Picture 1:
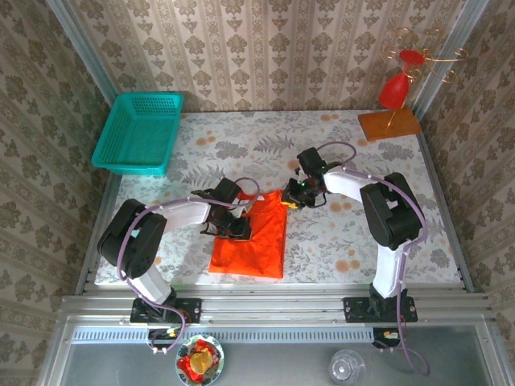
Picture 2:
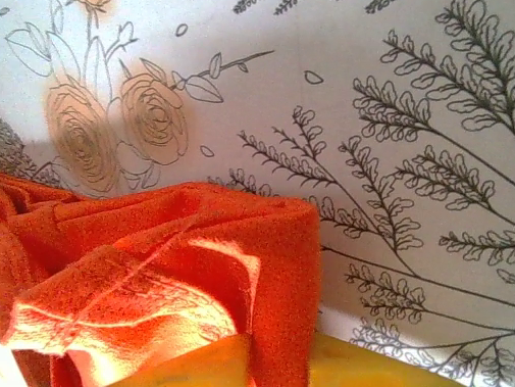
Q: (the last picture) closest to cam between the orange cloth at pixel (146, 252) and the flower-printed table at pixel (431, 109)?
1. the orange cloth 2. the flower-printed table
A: 2
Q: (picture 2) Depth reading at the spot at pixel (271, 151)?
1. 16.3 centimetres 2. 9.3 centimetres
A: 2
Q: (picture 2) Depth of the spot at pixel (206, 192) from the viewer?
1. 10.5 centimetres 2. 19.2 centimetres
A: 1
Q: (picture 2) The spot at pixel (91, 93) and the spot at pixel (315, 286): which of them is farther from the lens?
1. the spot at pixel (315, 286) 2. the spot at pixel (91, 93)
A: 2
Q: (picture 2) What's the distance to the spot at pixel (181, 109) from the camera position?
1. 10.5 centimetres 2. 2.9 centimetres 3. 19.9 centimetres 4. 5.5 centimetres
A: 1
